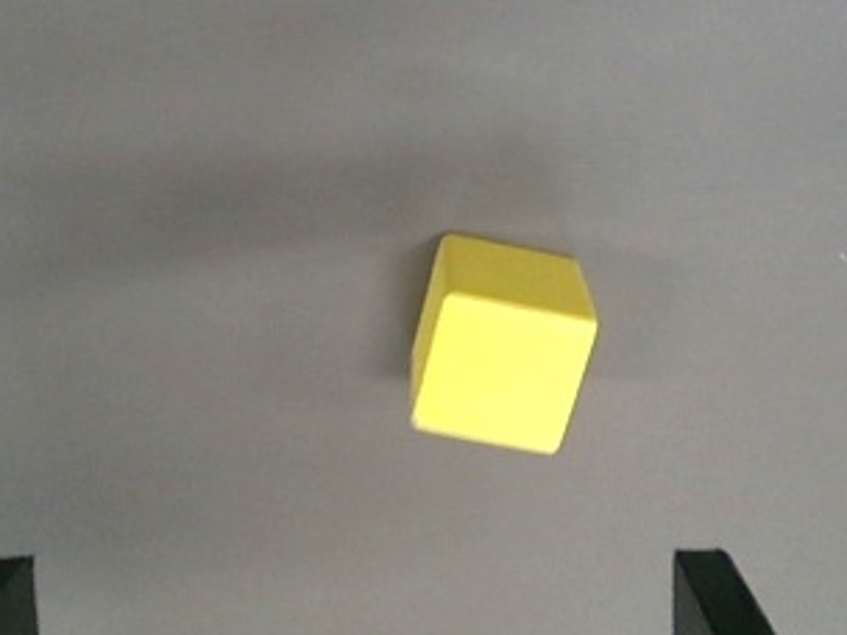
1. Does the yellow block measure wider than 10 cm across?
No.
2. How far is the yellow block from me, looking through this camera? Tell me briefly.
The yellow block sits about 33.7 cm away.
